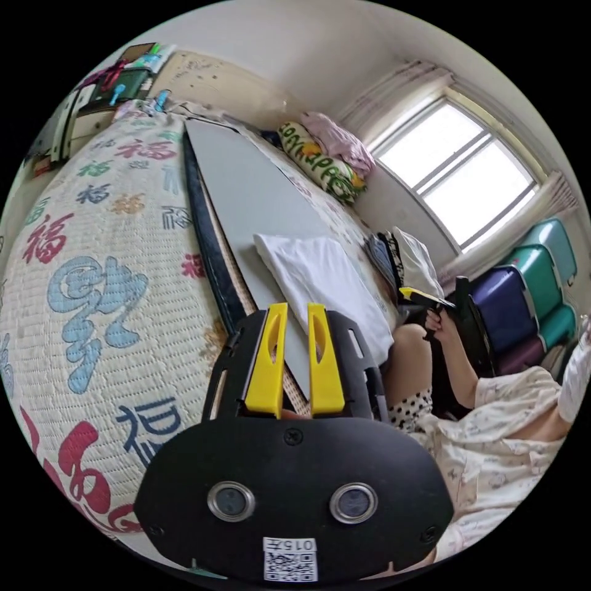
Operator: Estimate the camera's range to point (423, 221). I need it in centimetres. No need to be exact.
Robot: 210 cm.
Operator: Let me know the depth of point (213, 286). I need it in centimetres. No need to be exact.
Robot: 41 cm.
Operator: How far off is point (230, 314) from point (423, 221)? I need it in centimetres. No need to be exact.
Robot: 302 cm.
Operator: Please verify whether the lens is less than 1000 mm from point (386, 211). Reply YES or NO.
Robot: NO.
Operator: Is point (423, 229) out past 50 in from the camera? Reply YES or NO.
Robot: YES.
